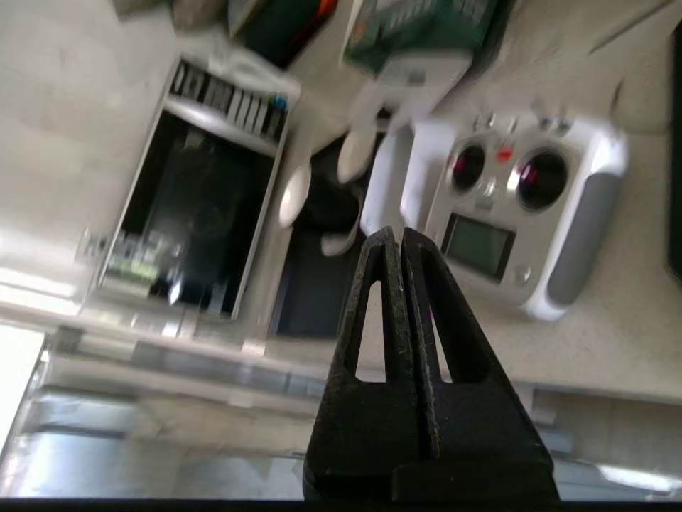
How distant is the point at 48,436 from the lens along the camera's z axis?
667mm

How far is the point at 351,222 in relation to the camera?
676 mm

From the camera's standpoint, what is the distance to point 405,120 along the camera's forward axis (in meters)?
0.61

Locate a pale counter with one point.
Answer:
(614, 341)

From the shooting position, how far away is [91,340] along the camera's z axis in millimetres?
771

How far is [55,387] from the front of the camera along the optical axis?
2.277 ft

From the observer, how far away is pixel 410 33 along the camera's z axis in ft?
2.01

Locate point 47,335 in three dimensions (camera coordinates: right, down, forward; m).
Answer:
(-0.443, 0.120, 0.703)

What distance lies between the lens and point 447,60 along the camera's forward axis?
2.011 feet

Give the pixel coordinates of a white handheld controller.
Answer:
(521, 214)

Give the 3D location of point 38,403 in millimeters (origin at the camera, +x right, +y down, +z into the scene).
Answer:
(-430, 209, 660)

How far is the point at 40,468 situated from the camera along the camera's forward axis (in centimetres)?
65.3
